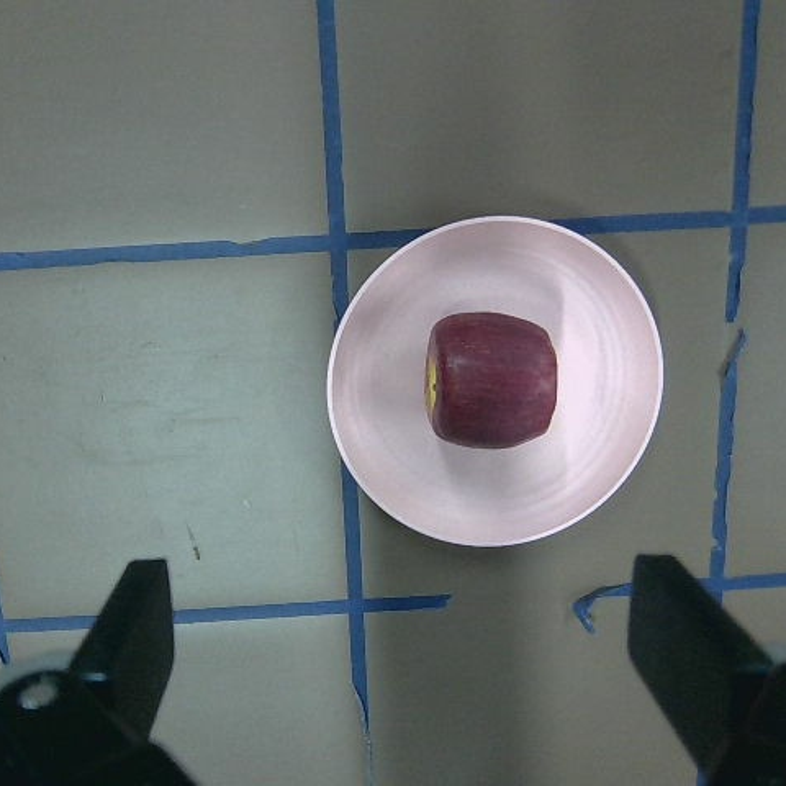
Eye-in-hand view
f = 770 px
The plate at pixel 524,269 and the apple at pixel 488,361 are 8.9 centimetres apart.
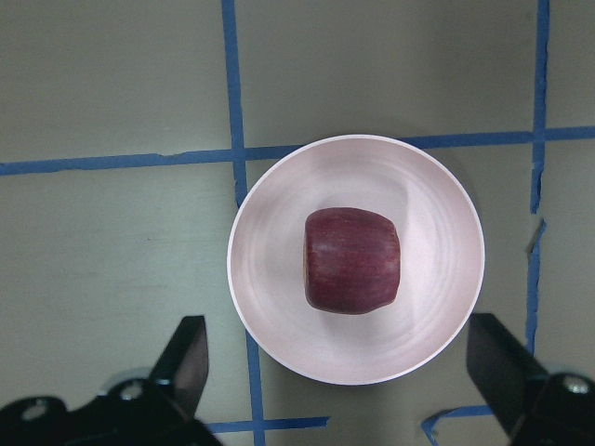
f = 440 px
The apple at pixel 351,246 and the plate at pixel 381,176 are 8.7 centimetres apart.
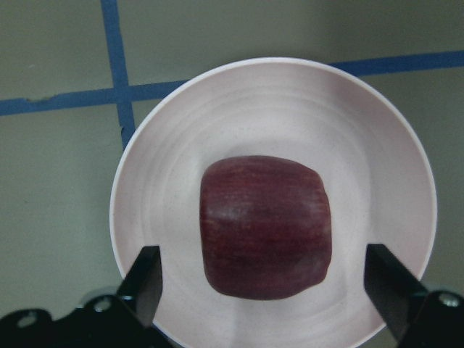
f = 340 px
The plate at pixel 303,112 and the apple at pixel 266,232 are 9.3 centimetres apart.
